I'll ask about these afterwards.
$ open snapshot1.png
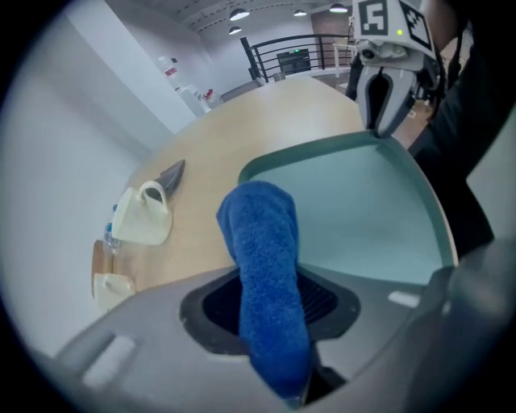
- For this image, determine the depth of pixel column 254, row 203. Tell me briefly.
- 0.099 m, roughly.
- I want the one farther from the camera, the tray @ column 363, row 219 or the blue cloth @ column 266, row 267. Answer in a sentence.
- The tray sits farther back.
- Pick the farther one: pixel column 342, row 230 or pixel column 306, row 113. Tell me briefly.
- Pixel column 306, row 113, I'd say.
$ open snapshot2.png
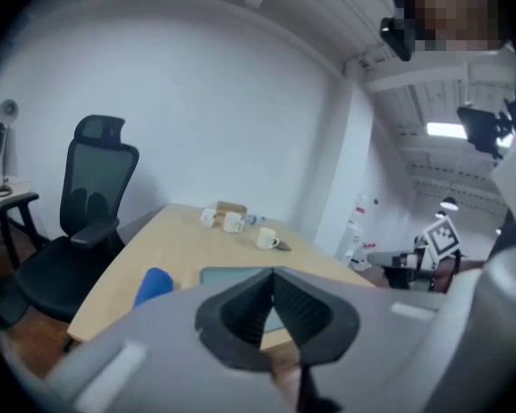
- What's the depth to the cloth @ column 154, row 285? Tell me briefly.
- Roughly 0.241 m.
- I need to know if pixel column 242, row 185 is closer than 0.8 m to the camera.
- No
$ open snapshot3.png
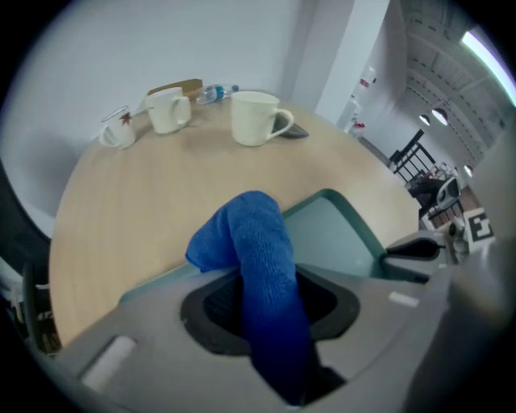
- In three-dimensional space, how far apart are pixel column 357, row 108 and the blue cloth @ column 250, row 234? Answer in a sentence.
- It's about 1.661 m.
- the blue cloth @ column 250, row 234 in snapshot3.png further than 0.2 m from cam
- No
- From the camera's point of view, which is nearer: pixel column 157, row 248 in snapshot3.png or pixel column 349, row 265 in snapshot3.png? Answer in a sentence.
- Pixel column 157, row 248 in snapshot3.png is the nearer one.
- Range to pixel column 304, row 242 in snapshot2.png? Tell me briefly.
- 0.916 m.
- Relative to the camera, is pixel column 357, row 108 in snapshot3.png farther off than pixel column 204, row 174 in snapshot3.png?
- Yes
